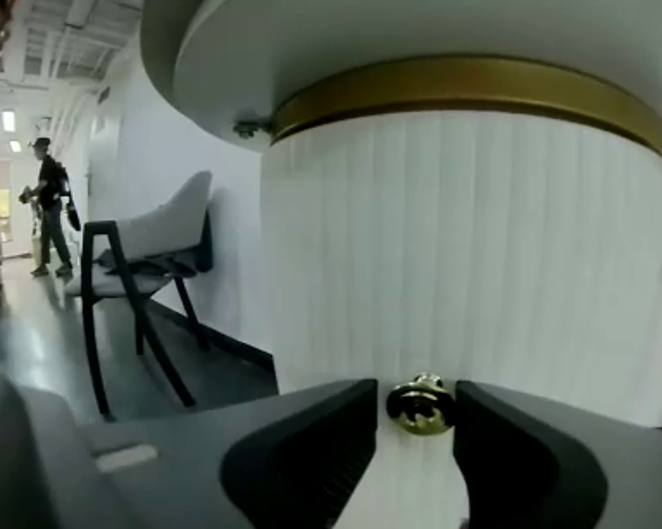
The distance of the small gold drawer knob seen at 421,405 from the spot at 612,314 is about 0.092 m.
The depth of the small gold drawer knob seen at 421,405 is 0.093 m.
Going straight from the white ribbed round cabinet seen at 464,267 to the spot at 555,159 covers 0.055 m.
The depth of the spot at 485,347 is 0.088 m.
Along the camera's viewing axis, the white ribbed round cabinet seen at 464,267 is 0.088 m out.
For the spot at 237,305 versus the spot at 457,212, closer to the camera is the spot at 457,212.
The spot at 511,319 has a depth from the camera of 0.082 m.
